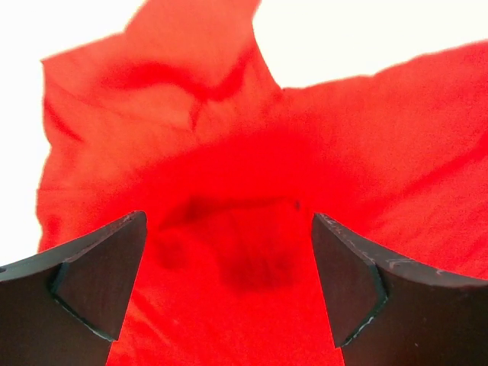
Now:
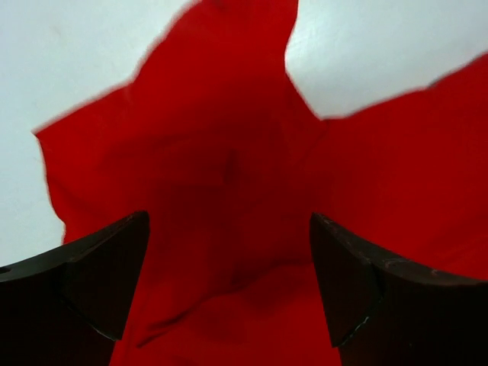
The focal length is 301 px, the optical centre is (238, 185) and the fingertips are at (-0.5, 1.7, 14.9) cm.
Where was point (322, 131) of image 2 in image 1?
[281, 98]
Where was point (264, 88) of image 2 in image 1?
[232, 46]
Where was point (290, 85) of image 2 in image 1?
[255, 48]
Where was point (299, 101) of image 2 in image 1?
[262, 65]
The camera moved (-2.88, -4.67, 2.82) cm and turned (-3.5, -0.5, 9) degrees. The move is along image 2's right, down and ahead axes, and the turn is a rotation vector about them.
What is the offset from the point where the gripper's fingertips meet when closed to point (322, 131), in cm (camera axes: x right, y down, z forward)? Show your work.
Same point in image 1: (281, 98)
Lens distortion: small
Corrected for the turn = (281, 98) rotated by (3.5, 0.5, -9) degrees = (269, 72)
Disparity in y = 72 − 131 = -59 px
Pixels from centre = 72 − 185 = -113 px
Depth = (focal length × move down − pixels from centre × move ahead) / disparity = (301 × (-4.67) − (-113) × 2.82) / (-59) = (-1405.67 − (-318.66)) / (-59) = -1087.01 / (-59) = 18.4 cm
Right of the camera = (x − centre x) × depth / focal length = (322 − 238) × 18.4 / 301 = 5.1 cm
Down from the camera = (y − centre y) × depth / focal length = (131 − 185) × 18.4 / 301 = -3.3 cm
From the fingertips = (right, down, depth) − fingertips = (5.1, -3.3, 18.4) − (-0.5, 1.7, 14.9) = (5.6, -5.0, 3.5) cm
If I closed now, would that point be between the fingertips? no
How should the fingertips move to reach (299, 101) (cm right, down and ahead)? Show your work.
Same point in image 1: (262, 65)
Lens distortion: small
Corrected for the turn = (262, 65) rotated by (3.5, 0.5, -9) degrees = (244, 41)
Disparity in y = 41 − 101 = -60 px
Pixels from centre = 41 − 185 = -144 px
Depth = (focal length × move down − pixels from centre × move ahead) / disparity = (301 × (-4.67) − (-144) × 2.82) / (-60) = (-1405.67 − (-406.08)) / (-60) = -999.59 / (-60) = 16.7 cm
Right of the camera = (x − centre x) × depth / focal length = (299 − 238) × 16.7 / 301 = 3.4 cm
Down from the camera = (y − centre y) × depth / focal length = (101 − 185) × 16.7 / 301 = -4.7 cm
From the fingertips = (right, down, depth) − fingertips = (3.4, -4.7, 16.7) − (-0.5, 1.7, 14.9) = (3.9, -6.4, 1.8) cm
If I closed now, would that point be between the fingertips? no
